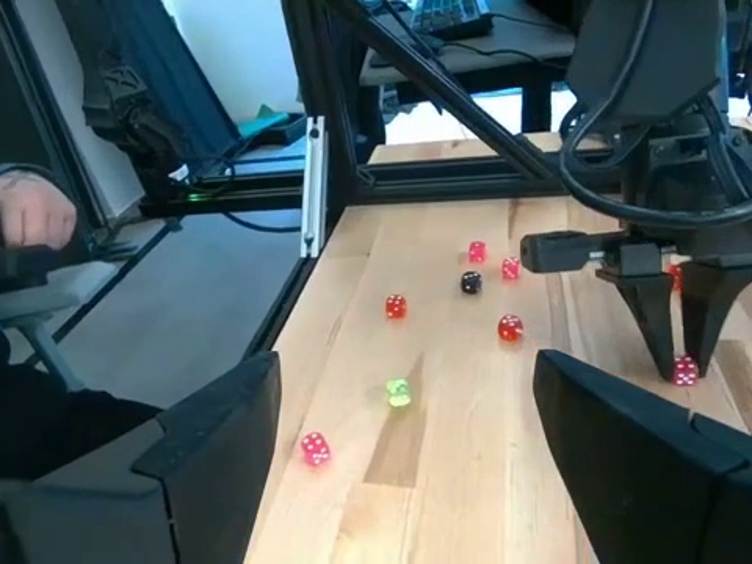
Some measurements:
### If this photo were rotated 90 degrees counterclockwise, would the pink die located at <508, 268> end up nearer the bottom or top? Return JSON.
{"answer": "top"}

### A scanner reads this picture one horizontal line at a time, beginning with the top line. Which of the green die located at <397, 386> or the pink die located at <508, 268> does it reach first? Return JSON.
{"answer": "the pink die"}

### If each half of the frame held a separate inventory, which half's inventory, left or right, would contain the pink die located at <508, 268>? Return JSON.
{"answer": "right"}

